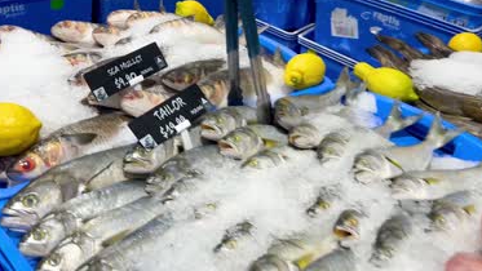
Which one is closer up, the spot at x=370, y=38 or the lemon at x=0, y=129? The lemon at x=0, y=129.
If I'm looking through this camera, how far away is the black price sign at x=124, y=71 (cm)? Approximately 95.5 centimeters.
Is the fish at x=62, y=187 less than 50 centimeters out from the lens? No.
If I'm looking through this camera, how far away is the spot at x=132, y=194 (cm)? Approximately 83.1 centimeters.
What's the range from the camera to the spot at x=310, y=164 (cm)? Approximately 86.1 centimeters.
